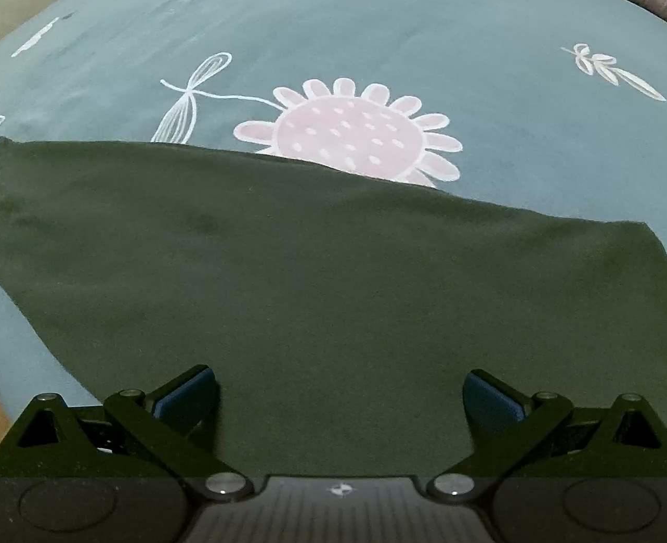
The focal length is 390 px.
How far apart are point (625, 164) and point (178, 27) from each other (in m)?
0.480

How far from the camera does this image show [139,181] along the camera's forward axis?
229 mm

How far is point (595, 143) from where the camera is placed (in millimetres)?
235

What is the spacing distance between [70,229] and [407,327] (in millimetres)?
221

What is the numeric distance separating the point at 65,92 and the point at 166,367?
14.79 inches

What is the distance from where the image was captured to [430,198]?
200 mm

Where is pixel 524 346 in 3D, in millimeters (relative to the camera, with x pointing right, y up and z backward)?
(87, -34, -160)

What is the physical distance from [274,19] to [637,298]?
16.10 inches

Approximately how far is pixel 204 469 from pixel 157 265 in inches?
6.12

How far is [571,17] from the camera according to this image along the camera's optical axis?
0.362 m

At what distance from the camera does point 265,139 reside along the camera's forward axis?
0.245m

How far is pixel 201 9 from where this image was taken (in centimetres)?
39.3

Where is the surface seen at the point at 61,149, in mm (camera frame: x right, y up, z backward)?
(-236, 106, -263)

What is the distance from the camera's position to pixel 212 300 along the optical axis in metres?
0.182

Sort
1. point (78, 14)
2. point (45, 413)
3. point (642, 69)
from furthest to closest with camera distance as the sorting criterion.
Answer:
1. point (78, 14)
2. point (642, 69)
3. point (45, 413)

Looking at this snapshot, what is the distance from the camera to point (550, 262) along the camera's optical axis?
0.579 feet

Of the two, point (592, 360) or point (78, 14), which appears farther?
point (78, 14)

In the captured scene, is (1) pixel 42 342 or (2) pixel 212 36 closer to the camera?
(1) pixel 42 342

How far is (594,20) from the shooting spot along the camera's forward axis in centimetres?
36.8

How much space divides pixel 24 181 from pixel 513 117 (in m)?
0.402

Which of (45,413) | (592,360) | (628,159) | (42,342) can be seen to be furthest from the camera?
(628,159)

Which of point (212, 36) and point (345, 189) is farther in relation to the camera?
point (212, 36)

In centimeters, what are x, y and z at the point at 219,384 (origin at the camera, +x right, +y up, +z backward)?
(-5.0, -4.9, -16.1)
